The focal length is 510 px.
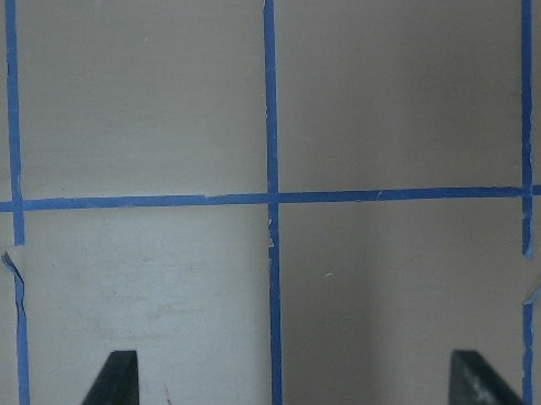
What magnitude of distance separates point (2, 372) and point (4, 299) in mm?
70

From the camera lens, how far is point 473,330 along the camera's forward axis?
1.650 feet

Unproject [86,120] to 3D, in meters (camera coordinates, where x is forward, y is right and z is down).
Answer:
(0.469, -0.171, -0.076)

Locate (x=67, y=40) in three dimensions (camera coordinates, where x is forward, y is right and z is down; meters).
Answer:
(0.462, -0.188, -0.151)

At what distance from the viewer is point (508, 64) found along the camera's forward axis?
485 millimetres

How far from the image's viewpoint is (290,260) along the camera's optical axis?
0.49m

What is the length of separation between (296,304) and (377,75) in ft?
0.75

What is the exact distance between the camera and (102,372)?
0.436 feet

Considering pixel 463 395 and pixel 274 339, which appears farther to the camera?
pixel 274 339

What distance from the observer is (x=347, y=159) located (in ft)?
1.59

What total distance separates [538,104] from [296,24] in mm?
240

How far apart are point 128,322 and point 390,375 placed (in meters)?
0.25

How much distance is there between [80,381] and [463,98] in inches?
17.73

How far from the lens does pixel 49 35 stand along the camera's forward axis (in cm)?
46.1

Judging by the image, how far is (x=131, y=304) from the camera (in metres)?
0.48

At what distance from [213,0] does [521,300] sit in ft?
1.34

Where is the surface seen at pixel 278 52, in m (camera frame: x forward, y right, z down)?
(0.473, 0.008, -0.140)

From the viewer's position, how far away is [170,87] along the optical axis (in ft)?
1.54

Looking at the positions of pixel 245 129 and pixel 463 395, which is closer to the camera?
pixel 463 395

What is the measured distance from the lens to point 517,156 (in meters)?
0.49
